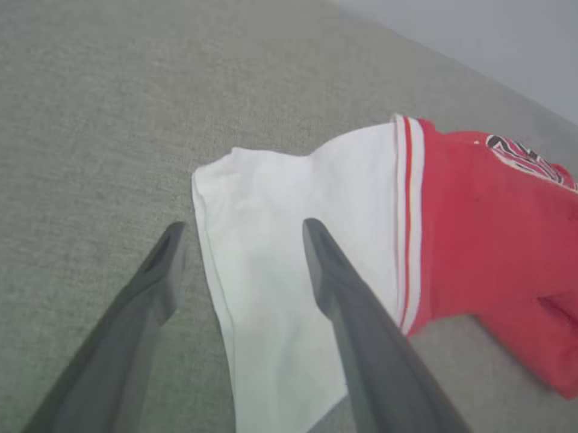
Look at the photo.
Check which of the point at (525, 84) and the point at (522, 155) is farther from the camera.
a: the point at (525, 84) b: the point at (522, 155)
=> a
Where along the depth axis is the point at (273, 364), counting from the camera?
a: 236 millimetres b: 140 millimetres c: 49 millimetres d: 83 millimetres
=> b
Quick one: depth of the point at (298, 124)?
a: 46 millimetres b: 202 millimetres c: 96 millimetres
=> b
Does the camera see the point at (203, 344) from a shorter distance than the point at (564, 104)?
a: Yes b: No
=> a
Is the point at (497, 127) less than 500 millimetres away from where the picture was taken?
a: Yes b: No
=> a
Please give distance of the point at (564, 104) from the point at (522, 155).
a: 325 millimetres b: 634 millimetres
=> b
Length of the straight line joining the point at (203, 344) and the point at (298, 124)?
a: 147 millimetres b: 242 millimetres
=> a
